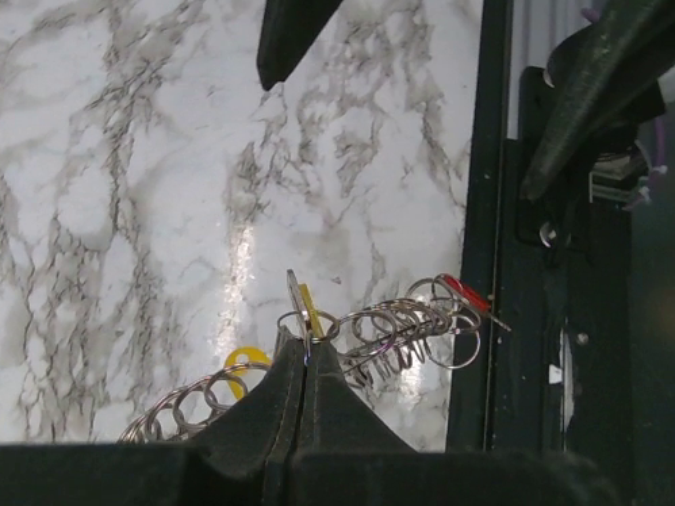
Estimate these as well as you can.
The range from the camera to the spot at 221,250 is 45.5 centimeters.
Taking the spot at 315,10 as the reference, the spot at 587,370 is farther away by 28.4 centimeters.
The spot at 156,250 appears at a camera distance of 44.8 centimeters.
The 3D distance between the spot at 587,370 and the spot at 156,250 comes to 38.6 centimeters.
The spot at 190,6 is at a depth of 54.6 centimeters.
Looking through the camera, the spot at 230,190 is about 47.7 centimeters away.
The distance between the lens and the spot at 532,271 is 48.7 centimeters.
